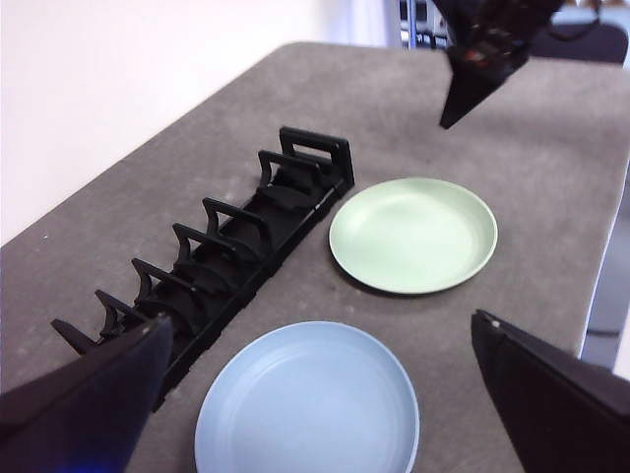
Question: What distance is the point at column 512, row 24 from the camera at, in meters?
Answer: 0.446 meters.

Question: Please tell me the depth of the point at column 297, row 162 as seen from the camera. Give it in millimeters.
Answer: 599 millimeters.

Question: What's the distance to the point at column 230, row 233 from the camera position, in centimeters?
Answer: 59.3 centimeters.

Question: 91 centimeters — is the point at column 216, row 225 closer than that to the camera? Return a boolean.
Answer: True

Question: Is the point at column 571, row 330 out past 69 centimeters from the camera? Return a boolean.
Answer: False

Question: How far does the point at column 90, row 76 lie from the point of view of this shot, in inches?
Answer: 28.7 inches.

